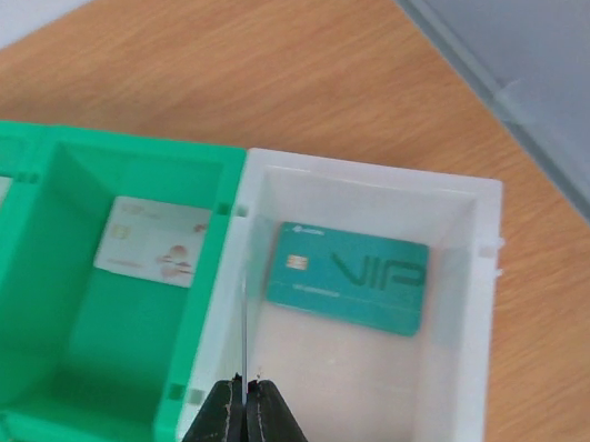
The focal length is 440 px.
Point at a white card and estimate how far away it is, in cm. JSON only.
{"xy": [151, 240], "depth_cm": 29.5}
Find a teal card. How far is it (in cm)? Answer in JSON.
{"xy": [359, 279], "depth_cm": 26.0}
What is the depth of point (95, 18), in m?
0.381
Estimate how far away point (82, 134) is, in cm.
24.4
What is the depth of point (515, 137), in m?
0.301
